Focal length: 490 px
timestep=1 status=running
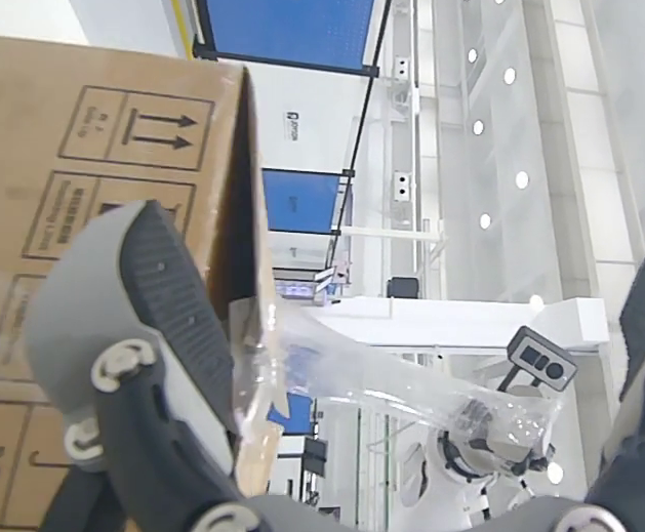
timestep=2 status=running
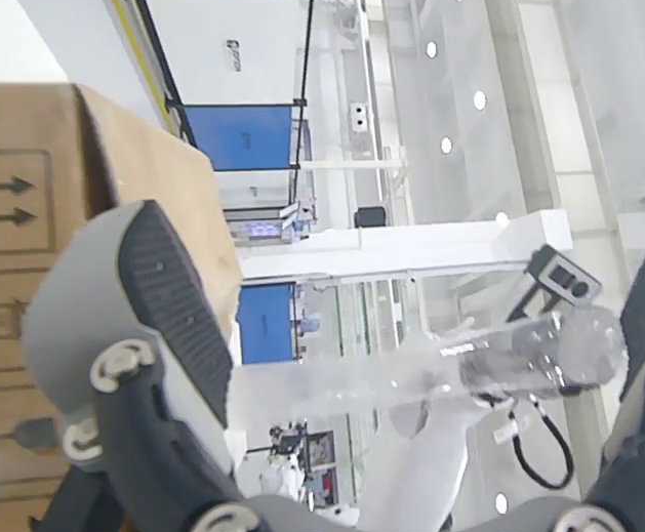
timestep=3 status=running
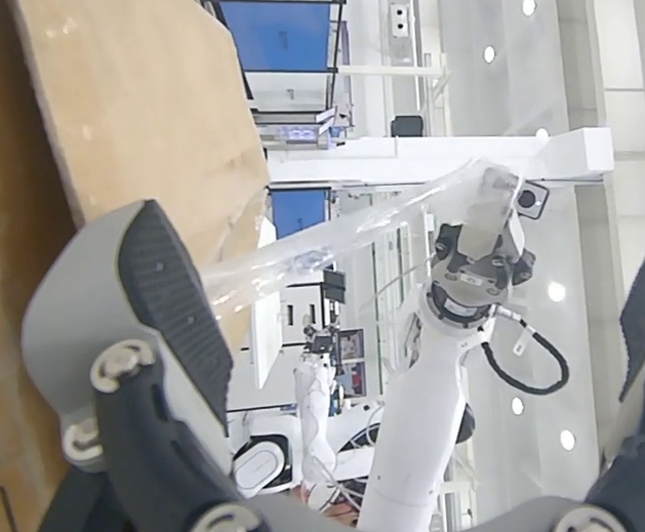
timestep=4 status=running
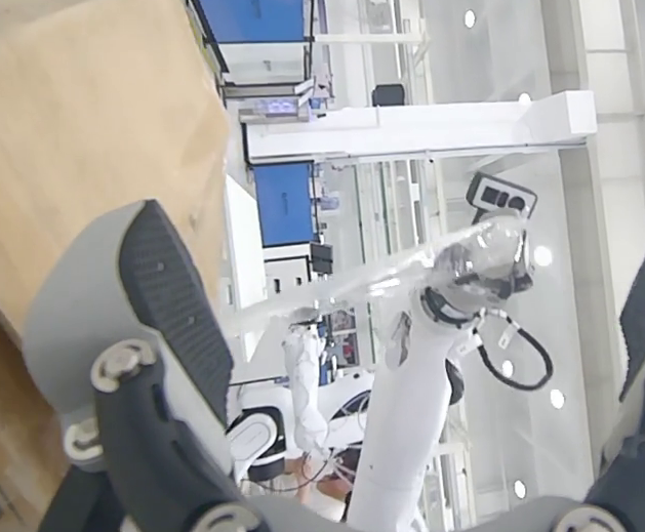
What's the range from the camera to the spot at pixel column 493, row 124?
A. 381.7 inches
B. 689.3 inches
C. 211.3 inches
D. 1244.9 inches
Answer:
C
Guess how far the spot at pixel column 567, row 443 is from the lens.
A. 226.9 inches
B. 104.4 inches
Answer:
A
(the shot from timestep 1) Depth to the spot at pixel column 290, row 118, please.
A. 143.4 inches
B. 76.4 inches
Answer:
A
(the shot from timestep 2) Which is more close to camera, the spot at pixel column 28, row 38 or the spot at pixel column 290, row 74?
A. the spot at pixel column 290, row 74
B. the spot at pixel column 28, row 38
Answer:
B
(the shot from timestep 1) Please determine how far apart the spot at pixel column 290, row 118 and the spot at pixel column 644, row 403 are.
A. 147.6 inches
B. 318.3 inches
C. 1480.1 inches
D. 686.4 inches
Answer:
A
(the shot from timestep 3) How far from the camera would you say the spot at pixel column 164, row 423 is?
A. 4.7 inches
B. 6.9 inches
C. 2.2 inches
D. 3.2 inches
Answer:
D
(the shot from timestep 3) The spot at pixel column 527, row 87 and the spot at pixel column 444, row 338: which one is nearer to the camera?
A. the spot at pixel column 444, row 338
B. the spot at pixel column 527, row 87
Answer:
A
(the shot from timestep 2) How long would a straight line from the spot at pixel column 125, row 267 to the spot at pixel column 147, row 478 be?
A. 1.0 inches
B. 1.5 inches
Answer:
B
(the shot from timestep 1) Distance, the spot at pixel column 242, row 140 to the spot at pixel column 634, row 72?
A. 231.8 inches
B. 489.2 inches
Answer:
A
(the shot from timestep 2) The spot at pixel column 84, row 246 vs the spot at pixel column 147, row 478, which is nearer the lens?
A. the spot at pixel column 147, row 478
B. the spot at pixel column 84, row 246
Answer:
A
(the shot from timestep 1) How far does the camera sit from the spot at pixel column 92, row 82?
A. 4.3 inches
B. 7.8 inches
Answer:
B
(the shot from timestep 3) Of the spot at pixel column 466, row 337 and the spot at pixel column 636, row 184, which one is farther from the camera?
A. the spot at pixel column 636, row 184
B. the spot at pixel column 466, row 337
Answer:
A
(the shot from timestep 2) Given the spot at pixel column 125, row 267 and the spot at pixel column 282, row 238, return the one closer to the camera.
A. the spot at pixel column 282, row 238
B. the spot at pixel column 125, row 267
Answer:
B
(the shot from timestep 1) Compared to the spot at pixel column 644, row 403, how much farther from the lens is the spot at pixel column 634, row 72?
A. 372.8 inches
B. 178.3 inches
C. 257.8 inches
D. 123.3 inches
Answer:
B
